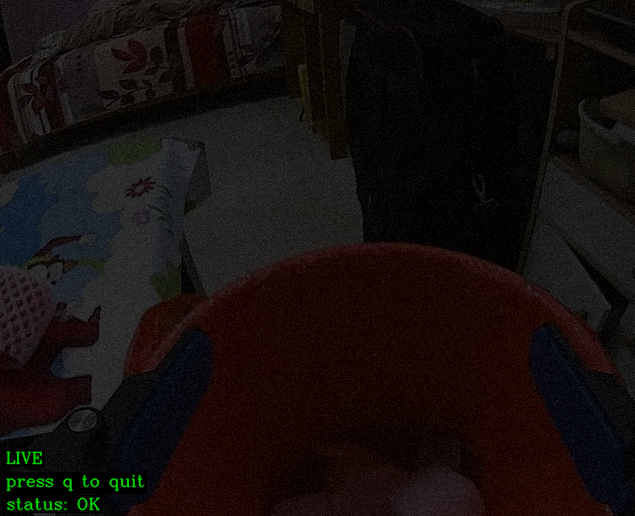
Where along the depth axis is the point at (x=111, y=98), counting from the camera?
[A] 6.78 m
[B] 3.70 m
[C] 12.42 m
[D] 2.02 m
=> [D]
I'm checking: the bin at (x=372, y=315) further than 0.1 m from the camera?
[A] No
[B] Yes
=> [B]
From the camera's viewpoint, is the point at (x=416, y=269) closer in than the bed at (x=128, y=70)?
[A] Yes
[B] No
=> [A]
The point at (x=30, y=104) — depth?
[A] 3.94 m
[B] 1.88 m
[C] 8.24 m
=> [B]
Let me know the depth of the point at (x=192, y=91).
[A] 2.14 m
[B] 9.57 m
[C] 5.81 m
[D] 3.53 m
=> [A]
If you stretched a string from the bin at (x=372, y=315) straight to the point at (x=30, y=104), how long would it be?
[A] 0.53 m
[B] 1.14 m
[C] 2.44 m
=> [C]
